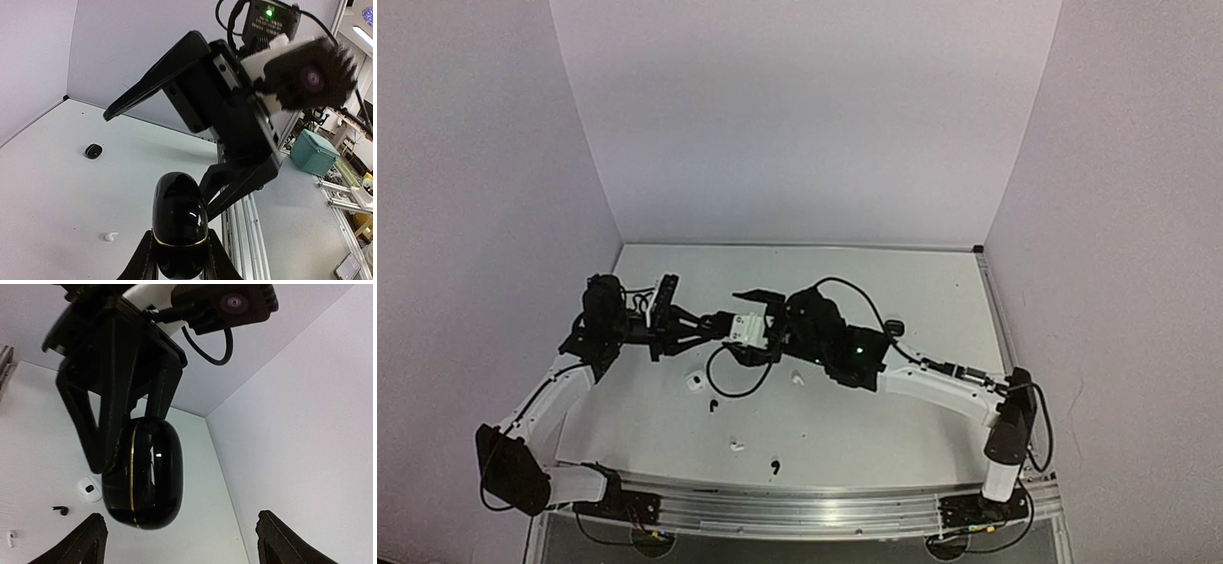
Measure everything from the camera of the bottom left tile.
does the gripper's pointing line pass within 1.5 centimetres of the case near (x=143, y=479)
no

